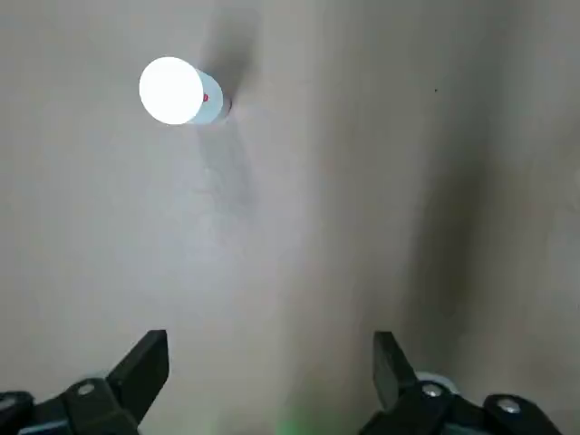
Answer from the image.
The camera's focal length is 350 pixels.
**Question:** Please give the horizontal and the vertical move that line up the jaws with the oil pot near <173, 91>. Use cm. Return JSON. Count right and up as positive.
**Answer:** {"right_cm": -10.4, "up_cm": 14.9}

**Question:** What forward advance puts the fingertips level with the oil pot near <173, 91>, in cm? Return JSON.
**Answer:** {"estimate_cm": 18.5}

